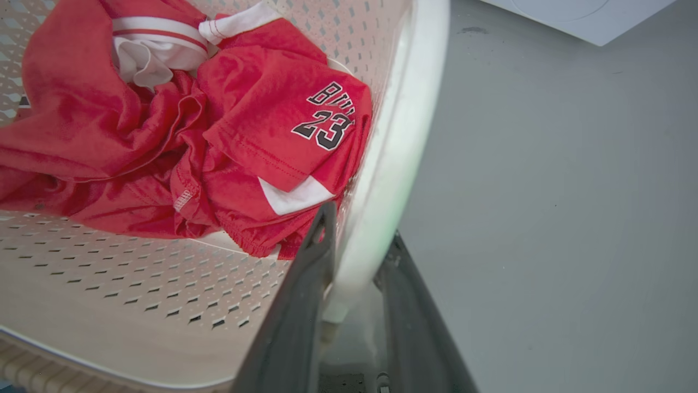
[request] How much farther into the scene does the spot at 621,19 lie than the spot at 131,192? Round it.
[reply] 4 in
[request] Quick one: depth of the spot at 635,127? Round it.
[reply] 16 in
[request] Distance between the spot at 643,107 and the spot at 537,112 please
Round it.
[reply] 7 in
[request] Depth to the spot at 643,107, please. Round it.
[reply] 16 in
[request] Let me know the depth of the spot at 537,112. Round it.
[reply] 16 in
[request] Determine whether the spot at 573,117 is located at a distance greater than 10 in from the camera.
[reply] yes
[request] Checking: how far is the spot at 605,107 from my camera right now? Round it.
[reply] 16 in
